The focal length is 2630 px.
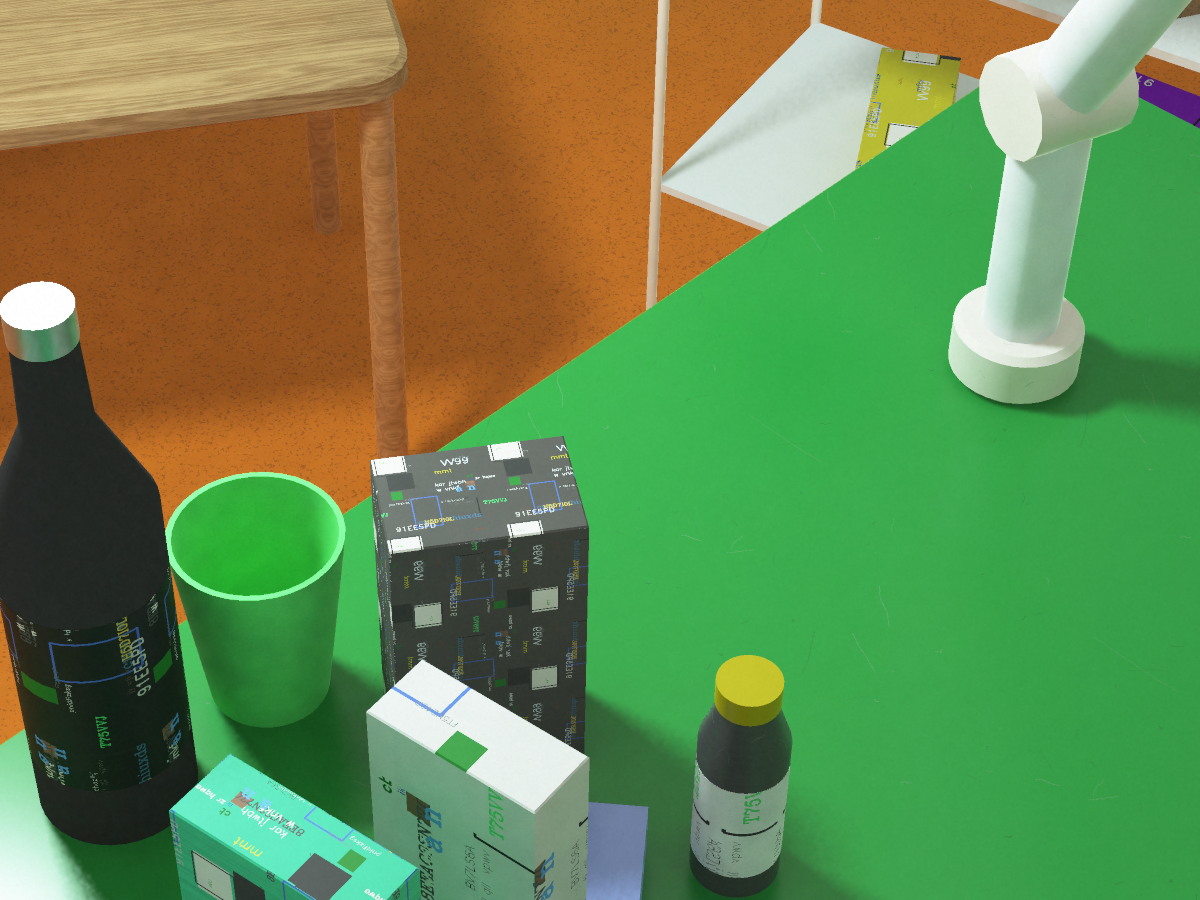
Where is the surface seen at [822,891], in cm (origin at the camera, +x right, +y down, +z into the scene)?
(10.4, 20.6, 122.4)

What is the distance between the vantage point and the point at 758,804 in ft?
3.852

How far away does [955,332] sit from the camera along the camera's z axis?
1468 mm

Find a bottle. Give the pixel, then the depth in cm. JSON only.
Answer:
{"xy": [741, 780], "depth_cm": 116.1}

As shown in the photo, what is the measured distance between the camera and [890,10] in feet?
9.523

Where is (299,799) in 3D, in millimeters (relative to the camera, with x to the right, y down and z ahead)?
(-118, 138, 1036)

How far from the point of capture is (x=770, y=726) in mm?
1152

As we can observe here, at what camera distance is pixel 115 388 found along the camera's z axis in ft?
7.985

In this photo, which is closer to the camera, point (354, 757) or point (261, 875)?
point (261, 875)

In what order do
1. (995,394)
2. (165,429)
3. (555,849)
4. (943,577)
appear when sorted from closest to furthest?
(555,849) → (943,577) → (995,394) → (165,429)

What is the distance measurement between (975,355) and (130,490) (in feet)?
1.753

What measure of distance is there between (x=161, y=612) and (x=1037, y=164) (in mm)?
520

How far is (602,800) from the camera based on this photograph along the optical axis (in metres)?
1.260

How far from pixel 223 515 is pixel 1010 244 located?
450 millimetres

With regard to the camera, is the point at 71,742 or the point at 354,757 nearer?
the point at 71,742

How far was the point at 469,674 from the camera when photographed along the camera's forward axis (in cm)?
121.1

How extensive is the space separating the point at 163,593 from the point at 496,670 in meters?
0.160

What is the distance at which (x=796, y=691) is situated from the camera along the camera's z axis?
131.2 centimetres
